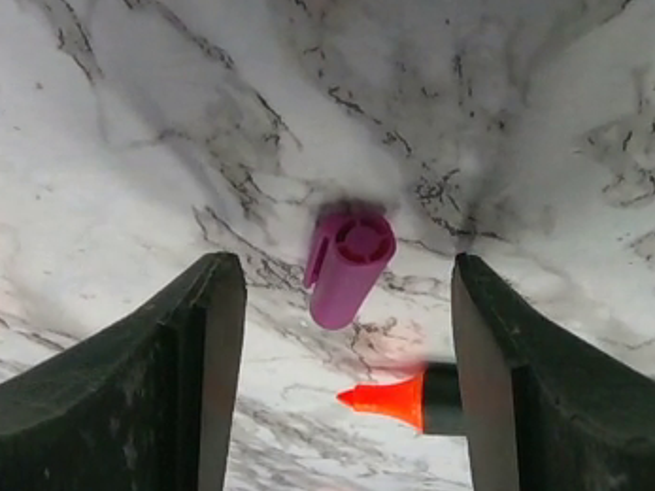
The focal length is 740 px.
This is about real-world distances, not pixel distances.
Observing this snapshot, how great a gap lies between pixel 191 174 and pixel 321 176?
0.083 ft

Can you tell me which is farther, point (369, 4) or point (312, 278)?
point (312, 278)

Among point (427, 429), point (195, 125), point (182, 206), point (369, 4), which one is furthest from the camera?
point (427, 429)

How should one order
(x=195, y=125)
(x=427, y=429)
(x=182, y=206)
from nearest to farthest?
(x=195, y=125) < (x=182, y=206) < (x=427, y=429)

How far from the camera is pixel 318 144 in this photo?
0.123 metres

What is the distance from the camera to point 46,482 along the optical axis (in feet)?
0.215

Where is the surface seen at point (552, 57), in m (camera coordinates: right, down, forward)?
(0.030, -0.025, 0.094)

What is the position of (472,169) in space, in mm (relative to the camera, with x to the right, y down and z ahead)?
(24, -13, 122)

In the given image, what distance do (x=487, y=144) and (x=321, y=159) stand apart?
2.9 cm

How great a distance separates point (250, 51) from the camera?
10.4 centimetres

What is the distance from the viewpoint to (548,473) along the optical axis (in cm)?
6.8

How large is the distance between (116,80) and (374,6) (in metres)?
0.046

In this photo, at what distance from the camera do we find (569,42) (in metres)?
0.091

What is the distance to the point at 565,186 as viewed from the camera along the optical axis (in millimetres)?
122

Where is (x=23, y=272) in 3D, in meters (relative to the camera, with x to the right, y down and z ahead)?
(-0.080, 0.007, 0.202)

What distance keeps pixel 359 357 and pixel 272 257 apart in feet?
0.216

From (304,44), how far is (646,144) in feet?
0.174

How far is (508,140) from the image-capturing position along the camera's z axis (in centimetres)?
11.3

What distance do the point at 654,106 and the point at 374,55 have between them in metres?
0.040

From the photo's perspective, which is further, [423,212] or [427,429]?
[427,429]

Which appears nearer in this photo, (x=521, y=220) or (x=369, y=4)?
(x=369, y=4)

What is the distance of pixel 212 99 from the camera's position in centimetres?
11.6

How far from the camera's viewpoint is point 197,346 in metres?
0.112
